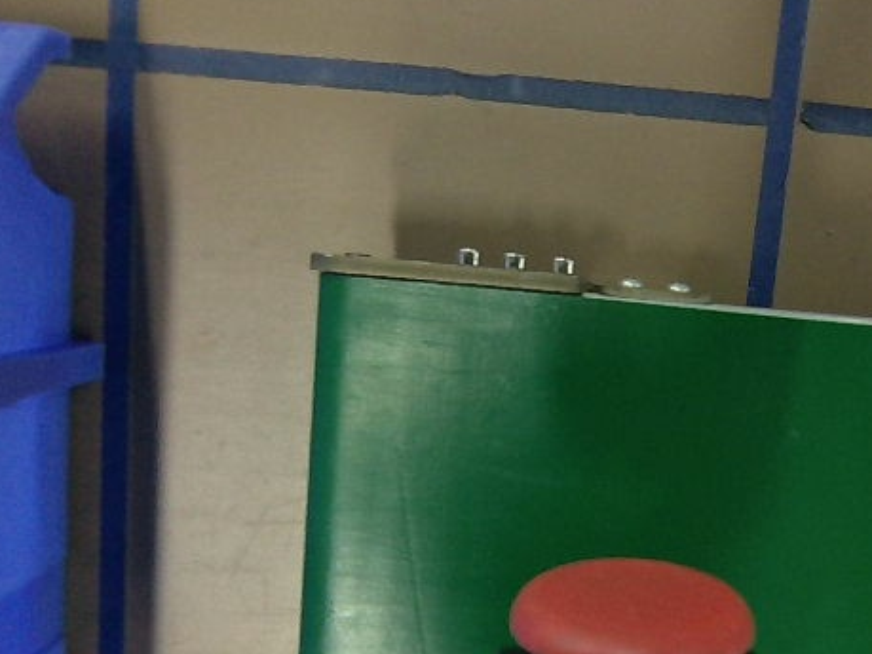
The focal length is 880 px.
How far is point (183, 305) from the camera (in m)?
0.330
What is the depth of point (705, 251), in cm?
33.0
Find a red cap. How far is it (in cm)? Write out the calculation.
Position in the image: (637, 628)
Edges: (511, 626), (753, 626)
Size in the image = 753 − 511 = 242 px
True size ≈ 4.0 cm
Distance from the camera = focal length × true size ÷ size in the image = 880 × 4.0 ÷ 242 = 14.5 cm
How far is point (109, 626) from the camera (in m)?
0.347
